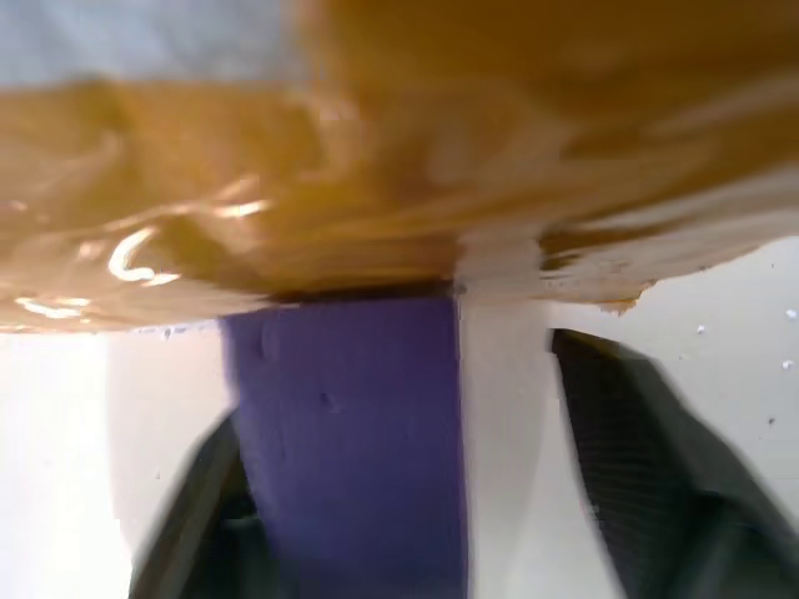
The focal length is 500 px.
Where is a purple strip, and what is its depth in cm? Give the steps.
Location: (350, 437)
Opposite edges: (242, 457), (460, 447)
Size in the image = sqrt((460 - 242)**2 + (457 - 447)**2) = 218 px
True size ~ 2.8 cm
Depth = focal length * true size / size in the image = 500 * 2.8 / 218 = 6.4 cm
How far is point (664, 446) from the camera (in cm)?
6.7
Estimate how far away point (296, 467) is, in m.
0.06
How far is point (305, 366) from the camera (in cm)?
6.2
